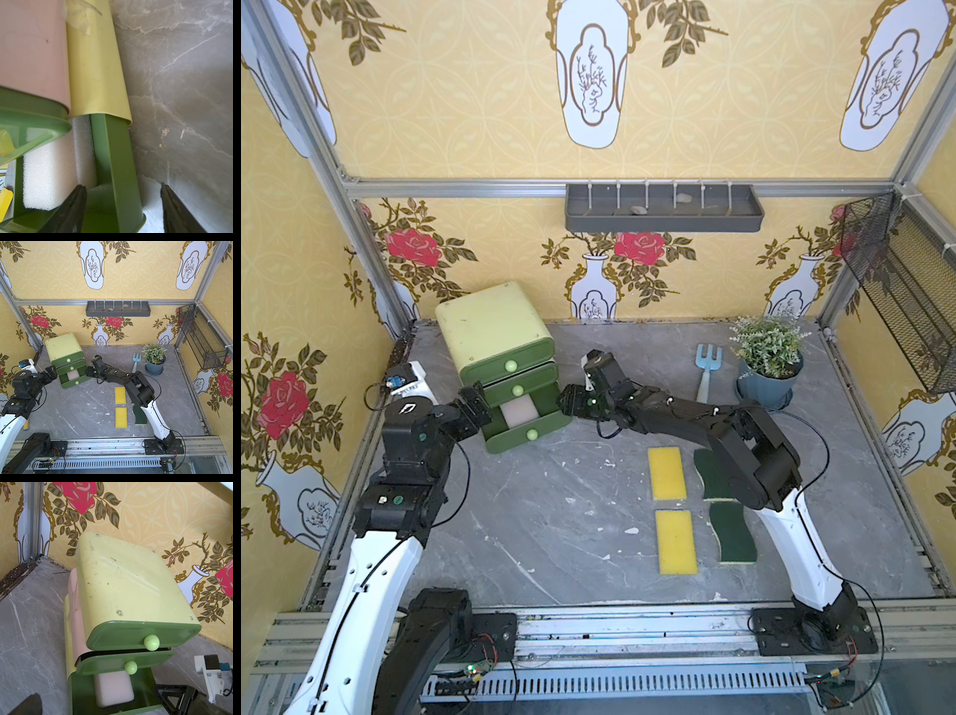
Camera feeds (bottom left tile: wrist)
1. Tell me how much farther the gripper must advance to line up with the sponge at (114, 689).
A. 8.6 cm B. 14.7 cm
B.
